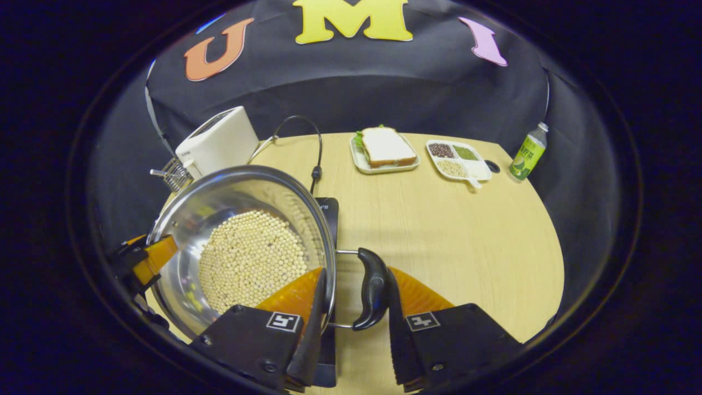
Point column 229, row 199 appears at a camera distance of 21.7 cm.
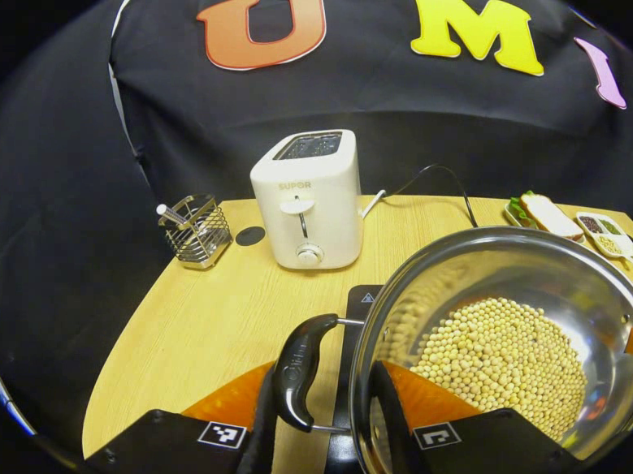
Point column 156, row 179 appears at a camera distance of 57.4 cm.
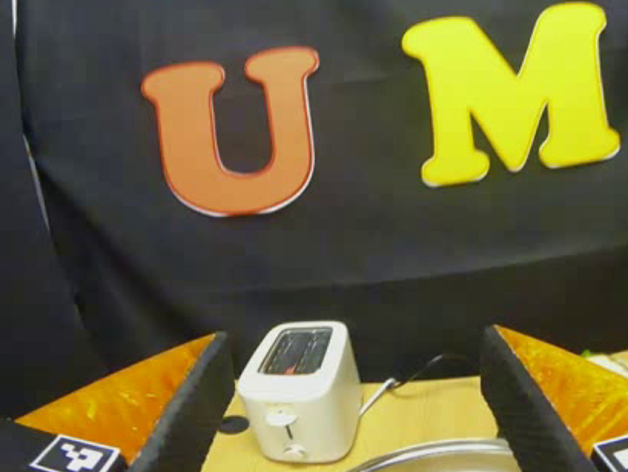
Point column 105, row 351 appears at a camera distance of 91.1 cm.
